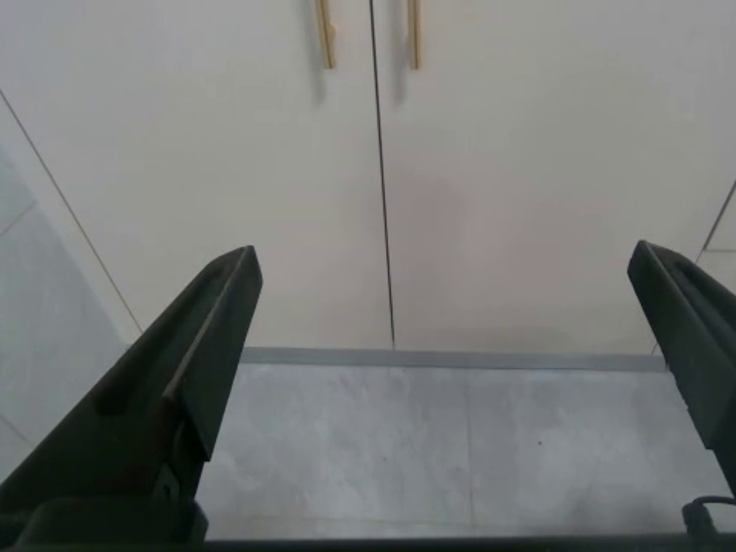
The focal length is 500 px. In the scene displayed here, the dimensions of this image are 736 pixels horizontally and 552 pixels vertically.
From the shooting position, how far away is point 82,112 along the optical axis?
555 mm

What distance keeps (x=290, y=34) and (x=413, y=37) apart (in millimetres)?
113

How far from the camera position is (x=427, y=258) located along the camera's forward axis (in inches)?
25.18

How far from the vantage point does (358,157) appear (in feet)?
1.81

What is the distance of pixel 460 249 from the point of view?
624 mm

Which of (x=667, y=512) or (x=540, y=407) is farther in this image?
(x=540, y=407)

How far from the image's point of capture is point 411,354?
85.7 cm

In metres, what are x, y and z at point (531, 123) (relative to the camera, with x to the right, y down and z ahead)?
(0.168, -0.156, 0.505)

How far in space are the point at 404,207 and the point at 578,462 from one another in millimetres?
482

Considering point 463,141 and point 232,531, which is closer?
point 463,141

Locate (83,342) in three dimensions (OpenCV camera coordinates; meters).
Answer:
(-0.388, 0.092, 0.726)

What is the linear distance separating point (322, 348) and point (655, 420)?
0.55 metres

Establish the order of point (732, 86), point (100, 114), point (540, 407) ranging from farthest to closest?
point (540, 407)
point (100, 114)
point (732, 86)

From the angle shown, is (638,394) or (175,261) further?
(638,394)

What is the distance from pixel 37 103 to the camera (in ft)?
1.82

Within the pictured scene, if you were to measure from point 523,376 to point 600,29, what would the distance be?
1.892ft

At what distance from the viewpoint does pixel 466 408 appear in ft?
2.69

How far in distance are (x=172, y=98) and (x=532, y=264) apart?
1.480 feet

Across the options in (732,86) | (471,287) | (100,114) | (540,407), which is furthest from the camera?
(540,407)

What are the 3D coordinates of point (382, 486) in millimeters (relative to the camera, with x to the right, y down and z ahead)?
(23, 312, 742)

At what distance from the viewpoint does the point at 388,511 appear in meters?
0.72

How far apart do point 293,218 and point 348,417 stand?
14.60 inches

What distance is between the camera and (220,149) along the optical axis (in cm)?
56.6
